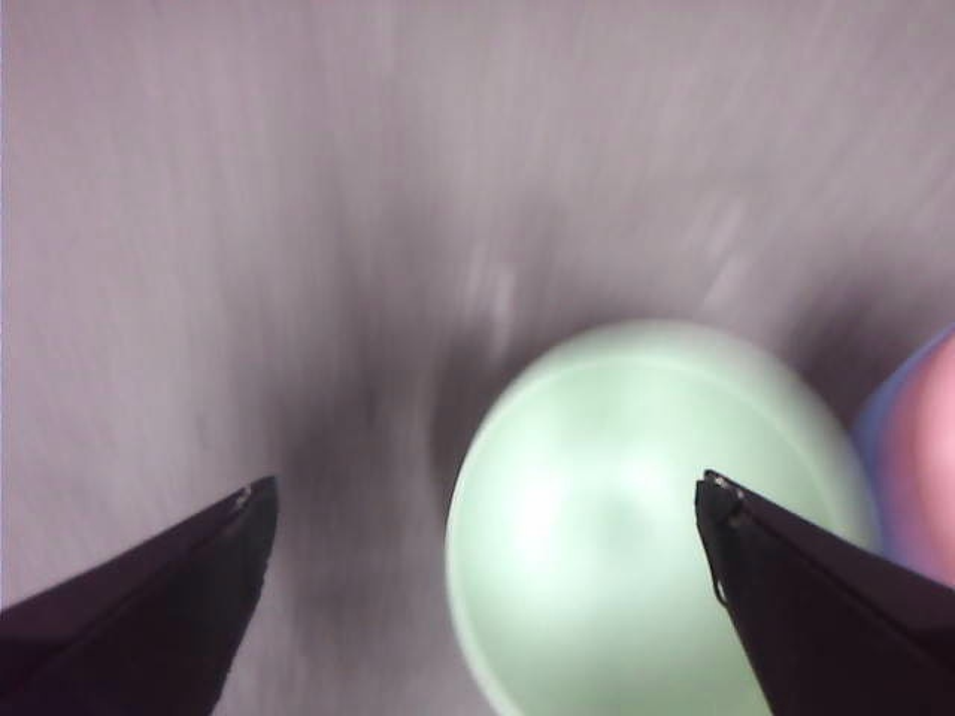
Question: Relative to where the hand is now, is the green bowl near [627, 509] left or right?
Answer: right

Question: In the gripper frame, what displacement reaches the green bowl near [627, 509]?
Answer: 62 millimetres right / 98 millimetres down / 146 millimetres forward

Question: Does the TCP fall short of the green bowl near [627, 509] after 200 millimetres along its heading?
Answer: no

